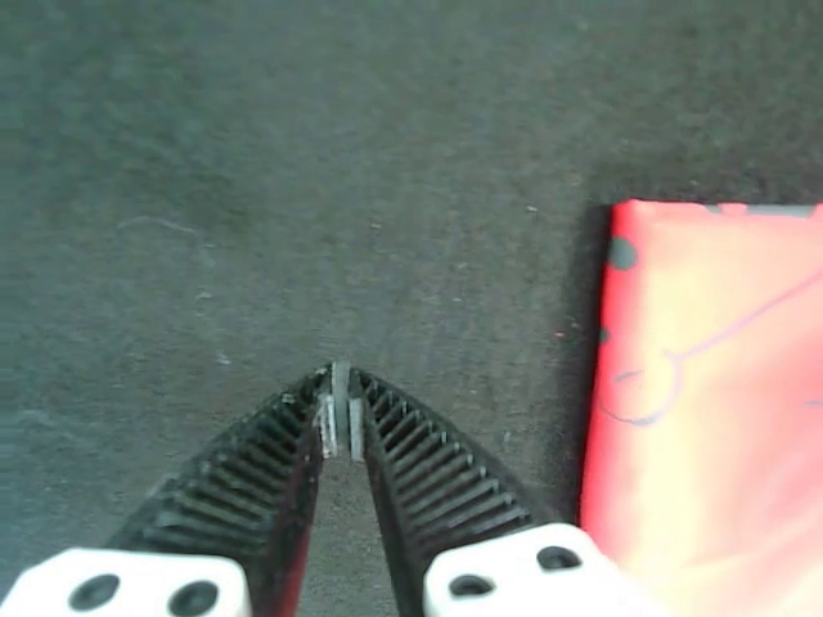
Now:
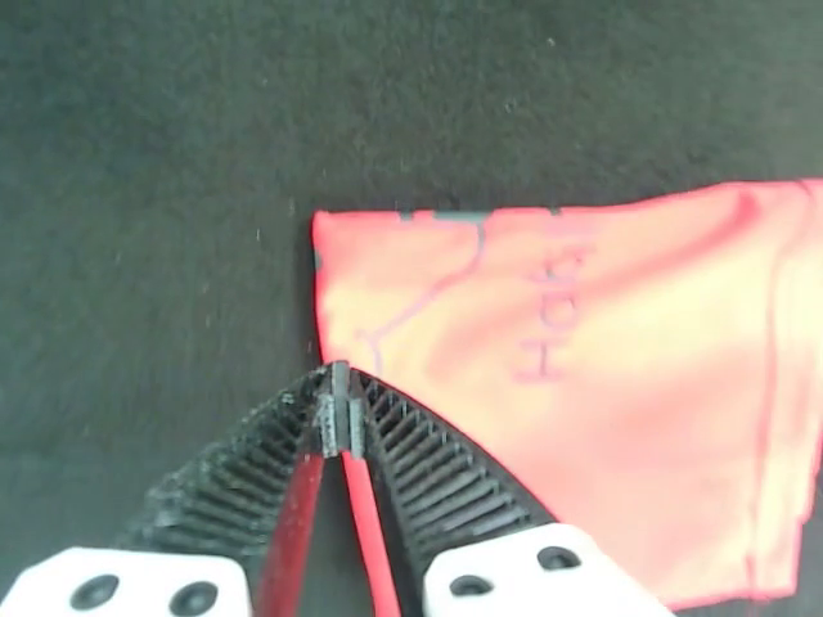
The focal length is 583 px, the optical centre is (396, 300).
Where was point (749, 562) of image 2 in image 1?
out of view
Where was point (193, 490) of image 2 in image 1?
on the gripper
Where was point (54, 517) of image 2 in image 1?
hidden
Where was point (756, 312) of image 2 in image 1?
out of view
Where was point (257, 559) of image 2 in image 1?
on the gripper
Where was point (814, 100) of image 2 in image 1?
out of view
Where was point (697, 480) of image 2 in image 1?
out of view
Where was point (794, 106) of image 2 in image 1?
out of view
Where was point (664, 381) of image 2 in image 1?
out of view
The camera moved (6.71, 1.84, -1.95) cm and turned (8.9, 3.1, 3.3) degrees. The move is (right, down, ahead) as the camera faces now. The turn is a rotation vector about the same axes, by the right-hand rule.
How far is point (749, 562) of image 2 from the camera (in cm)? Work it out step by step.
Match in image 1: out of view, so can't triangulate
Depth by eye ≈ 17.7 cm
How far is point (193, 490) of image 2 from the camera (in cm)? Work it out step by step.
Match in image 1: it moves with the camera, so can't triangulate
Depth by eye ≈ 8.5 cm
